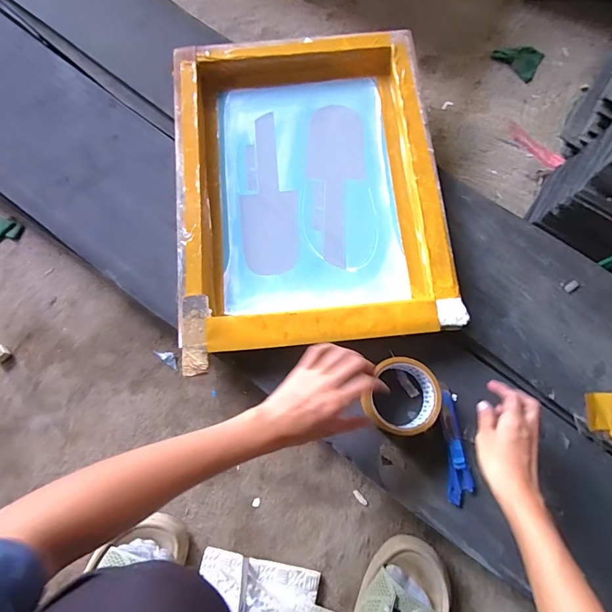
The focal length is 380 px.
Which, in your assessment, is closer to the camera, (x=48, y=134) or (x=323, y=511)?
(x=323, y=511)

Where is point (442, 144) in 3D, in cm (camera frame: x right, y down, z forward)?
(23.5, -27.8, 65.6)

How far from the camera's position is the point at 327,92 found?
24.30 inches

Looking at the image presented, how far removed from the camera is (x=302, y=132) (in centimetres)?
59.7

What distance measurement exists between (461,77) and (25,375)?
2.884 ft

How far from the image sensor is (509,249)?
0.541 meters

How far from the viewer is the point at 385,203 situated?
56.5cm

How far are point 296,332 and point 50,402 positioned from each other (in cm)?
37.9

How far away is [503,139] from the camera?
67.0 centimetres

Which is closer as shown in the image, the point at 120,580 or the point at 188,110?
the point at 120,580

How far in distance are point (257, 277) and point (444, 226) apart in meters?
0.268

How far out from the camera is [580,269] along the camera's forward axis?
0.538m

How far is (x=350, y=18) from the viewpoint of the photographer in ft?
2.380

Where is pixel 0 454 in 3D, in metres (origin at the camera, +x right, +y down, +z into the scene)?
(-0.428, 0.208, 0.535)

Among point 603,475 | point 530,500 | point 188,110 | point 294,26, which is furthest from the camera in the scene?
point 294,26

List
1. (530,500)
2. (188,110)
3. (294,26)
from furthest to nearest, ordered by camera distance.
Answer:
(294,26) > (188,110) > (530,500)

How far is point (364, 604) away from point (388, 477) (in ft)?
0.491

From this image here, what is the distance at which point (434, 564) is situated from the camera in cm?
47.6

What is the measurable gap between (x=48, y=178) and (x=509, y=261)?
684 millimetres

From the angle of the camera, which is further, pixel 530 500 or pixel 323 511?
pixel 323 511

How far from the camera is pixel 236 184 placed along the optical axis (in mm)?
580

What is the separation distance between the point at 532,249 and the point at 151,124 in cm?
61.7

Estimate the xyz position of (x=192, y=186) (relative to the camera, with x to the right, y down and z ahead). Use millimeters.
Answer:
(-162, -170, 542)
